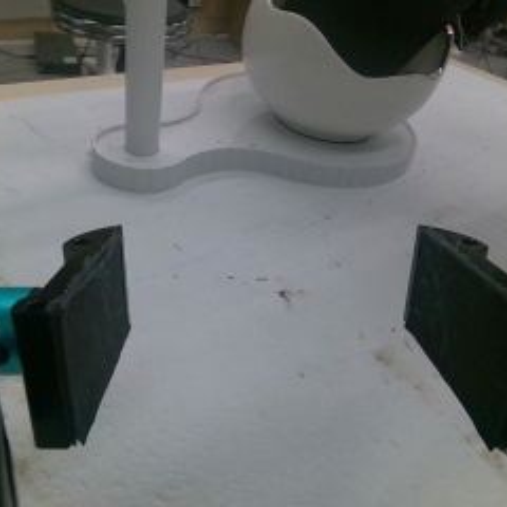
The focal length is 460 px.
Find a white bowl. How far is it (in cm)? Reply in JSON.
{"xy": [341, 106], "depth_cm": 28.3}
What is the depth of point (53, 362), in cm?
7.4
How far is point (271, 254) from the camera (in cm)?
23.9
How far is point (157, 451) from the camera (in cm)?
15.1
